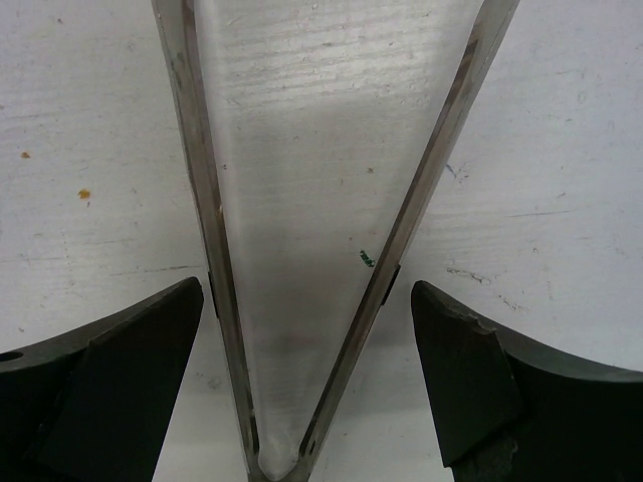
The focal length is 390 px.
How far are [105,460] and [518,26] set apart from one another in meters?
0.17

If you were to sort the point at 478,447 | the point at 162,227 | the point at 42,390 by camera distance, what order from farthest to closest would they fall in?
the point at 162,227 → the point at 478,447 → the point at 42,390

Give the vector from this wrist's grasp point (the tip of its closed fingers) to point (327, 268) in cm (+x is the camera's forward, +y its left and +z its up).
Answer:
(0.8, -0.8, 0.8)

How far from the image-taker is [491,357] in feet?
0.27

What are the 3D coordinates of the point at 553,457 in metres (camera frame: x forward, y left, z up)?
(0.064, -0.038, -0.035)

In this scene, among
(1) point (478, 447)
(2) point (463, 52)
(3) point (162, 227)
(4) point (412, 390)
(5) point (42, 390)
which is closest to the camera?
(5) point (42, 390)

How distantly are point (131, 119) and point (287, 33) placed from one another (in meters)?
0.06

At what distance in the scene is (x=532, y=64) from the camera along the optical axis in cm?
13.4

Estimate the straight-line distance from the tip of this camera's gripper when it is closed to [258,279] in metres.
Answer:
0.02

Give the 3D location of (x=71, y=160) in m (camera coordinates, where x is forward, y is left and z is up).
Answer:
(0.145, 0.093, 0.032)

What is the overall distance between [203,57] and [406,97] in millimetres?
71

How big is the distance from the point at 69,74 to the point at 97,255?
0.220 ft

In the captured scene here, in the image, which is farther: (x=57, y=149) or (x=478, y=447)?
(x=57, y=149)

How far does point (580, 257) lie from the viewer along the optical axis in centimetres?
15.5

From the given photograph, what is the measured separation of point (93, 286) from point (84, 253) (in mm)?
15

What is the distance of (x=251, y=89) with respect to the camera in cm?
13.7

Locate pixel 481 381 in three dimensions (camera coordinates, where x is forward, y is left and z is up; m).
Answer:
(0.087, -0.036, -0.030)

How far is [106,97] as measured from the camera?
0.14 m

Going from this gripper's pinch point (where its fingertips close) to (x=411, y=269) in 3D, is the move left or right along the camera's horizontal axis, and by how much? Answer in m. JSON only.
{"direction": "right", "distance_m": 0.042}

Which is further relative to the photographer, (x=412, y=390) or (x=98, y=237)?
(x=412, y=390)

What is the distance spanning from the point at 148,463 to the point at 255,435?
8.3cm

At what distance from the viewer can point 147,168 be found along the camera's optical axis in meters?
0.15

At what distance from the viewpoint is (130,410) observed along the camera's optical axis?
0.323ft

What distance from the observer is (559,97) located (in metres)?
0.14

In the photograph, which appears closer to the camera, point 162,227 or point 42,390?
point 42,390

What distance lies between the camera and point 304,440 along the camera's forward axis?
18.6 cm

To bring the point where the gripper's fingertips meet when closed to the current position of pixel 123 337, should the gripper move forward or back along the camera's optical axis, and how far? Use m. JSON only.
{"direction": "back", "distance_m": 0.055}
